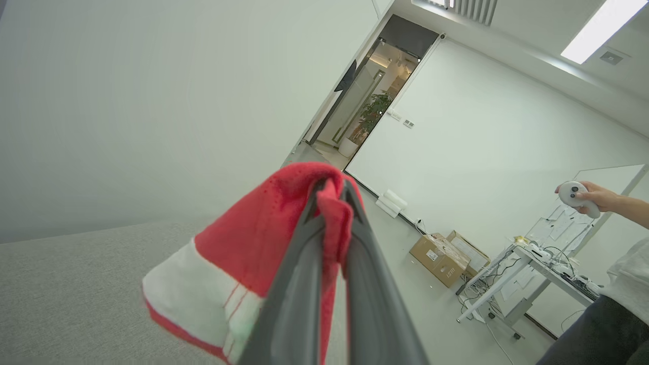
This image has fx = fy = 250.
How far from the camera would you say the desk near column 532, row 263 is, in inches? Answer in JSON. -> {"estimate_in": 63.9}
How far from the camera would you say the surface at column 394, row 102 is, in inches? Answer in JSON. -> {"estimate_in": 136.2}
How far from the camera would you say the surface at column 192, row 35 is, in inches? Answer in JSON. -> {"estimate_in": 22.3}
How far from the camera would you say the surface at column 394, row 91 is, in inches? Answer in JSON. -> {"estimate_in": 139.3}
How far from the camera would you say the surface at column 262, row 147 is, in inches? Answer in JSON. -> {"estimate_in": 42.2}
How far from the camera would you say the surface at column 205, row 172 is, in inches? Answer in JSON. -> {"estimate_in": 35.6}
